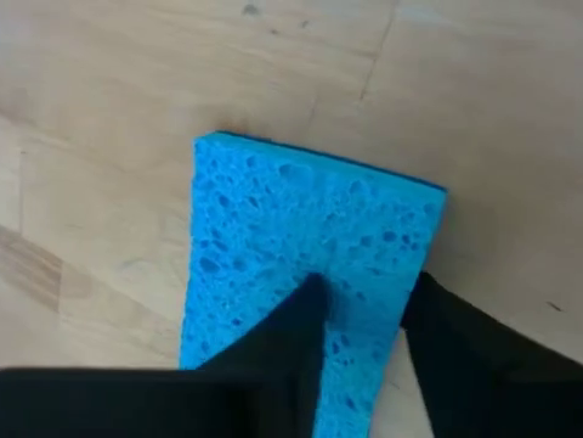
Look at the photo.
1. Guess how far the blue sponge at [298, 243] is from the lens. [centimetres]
9.9
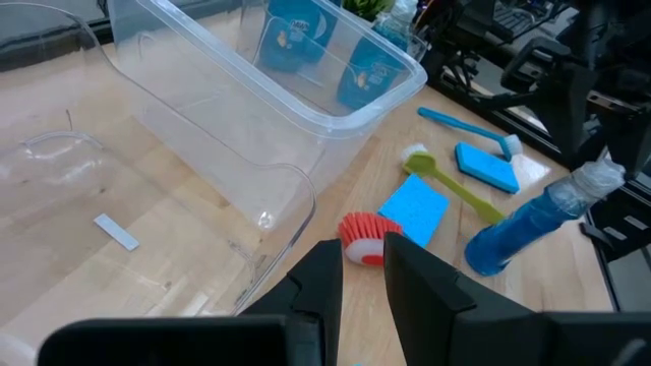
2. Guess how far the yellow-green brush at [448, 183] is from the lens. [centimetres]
45.2
